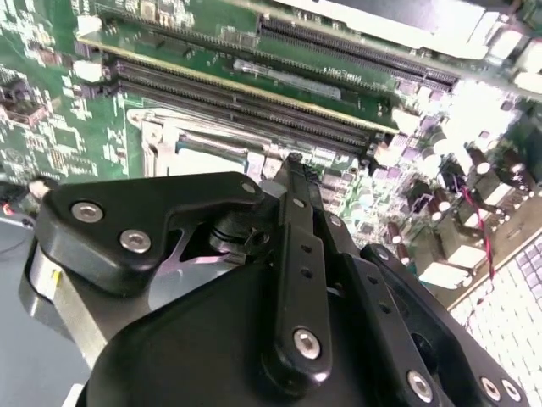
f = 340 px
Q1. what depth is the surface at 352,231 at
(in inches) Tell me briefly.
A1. Measured from the camera, the surface at 352,231 is 8 in away.

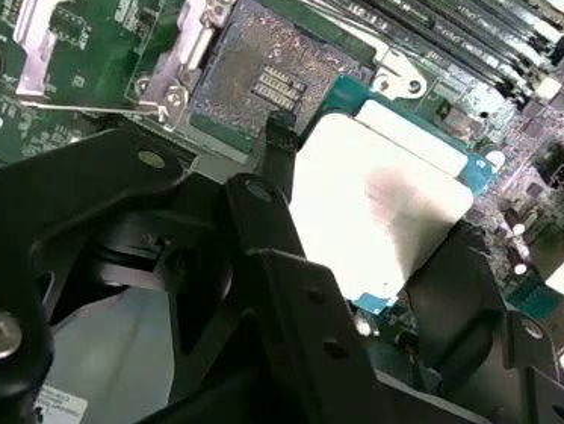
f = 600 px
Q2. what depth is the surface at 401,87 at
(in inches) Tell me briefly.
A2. Measured from the camera, the surface at 401,87 is 10 in away.

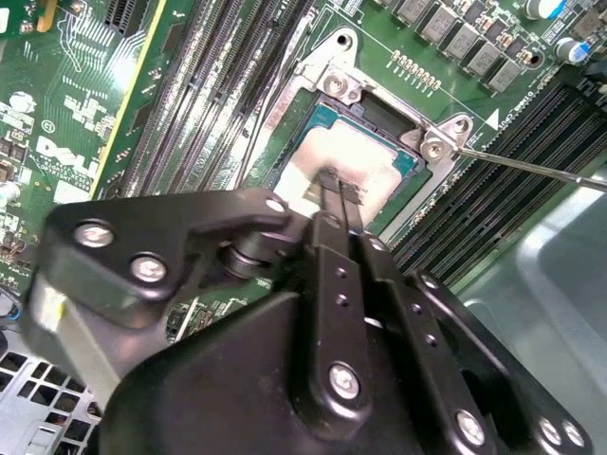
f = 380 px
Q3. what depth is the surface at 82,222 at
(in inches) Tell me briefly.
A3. Measured from the camera, the surface at 82,222 is 3 in away.

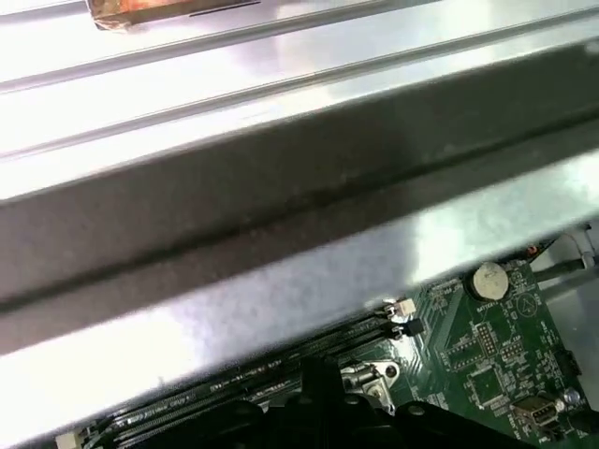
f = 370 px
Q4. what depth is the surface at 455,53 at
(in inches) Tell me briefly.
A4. Measured from the camera, the surface at 455,53 is 10 in away.

